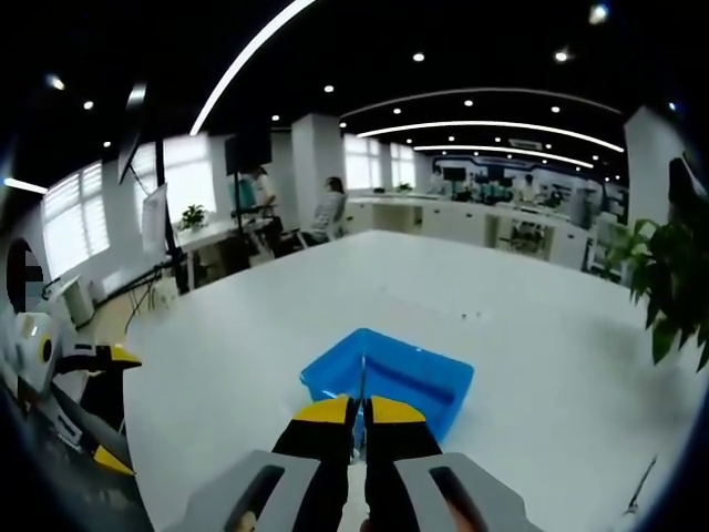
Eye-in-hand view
the container at (388, 376) camera distance = 301 millimetres
farther item, pixel (444, 247) vs pixel (217, 163) = pixel (217, 163)
straight-line distance pixel (397, 319) to the container at (388, 376) = 150 millimetres
farther from camera (pixel (397, 319) vs pixel (511, 353)) = pixel (397, 319)
pixel (534, 405) z distance from camera = 212 millimetres
depth to pixel (331, 389) = 280 millimetres
